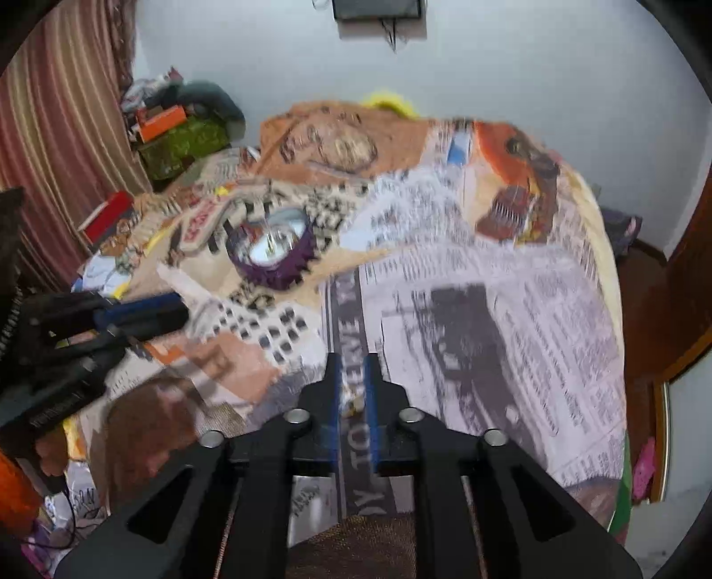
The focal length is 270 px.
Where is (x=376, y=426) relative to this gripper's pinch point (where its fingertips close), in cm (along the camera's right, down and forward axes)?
(0.8, 0.3, -5.4)

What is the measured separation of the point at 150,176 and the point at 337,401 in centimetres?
197.7

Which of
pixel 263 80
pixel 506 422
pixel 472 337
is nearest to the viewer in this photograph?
pixel 506 422

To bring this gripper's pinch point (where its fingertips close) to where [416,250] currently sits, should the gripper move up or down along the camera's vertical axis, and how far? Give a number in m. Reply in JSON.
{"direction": "up", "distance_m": 0.077}

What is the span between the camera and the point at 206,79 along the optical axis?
1.17m

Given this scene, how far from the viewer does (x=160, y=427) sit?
0.14 m

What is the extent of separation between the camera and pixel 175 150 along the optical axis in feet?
3.81

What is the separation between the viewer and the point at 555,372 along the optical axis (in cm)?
17.3

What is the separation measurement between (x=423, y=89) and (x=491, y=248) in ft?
3.96

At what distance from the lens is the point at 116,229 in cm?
72.6

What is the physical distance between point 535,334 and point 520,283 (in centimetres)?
5.6

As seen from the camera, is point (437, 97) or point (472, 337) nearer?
point (472, 337)

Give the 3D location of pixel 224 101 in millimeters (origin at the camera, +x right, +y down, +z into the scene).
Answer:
(-707, -1117, 1190)

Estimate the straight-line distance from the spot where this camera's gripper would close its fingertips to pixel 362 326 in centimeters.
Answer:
7.5

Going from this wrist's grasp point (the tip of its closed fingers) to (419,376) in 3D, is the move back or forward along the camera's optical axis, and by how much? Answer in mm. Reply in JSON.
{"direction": "forward", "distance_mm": 43}

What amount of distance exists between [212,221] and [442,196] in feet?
1.06

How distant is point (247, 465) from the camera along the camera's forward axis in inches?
2.44

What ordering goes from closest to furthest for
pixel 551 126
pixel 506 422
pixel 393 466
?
pixel 393 466 → pixel 506 422 → pixel 551 126

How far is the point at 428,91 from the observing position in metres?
1.01

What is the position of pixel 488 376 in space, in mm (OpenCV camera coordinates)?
(103, 59, 175)

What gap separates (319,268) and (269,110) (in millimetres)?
1528

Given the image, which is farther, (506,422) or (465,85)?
(465,85)

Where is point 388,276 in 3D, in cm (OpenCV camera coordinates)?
(3.4, -1.5, 22.5)

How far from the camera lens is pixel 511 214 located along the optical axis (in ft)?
1.17

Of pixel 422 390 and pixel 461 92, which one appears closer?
pixel 422 390

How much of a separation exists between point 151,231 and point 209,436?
35.14 inches

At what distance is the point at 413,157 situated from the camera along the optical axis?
0.56 meters
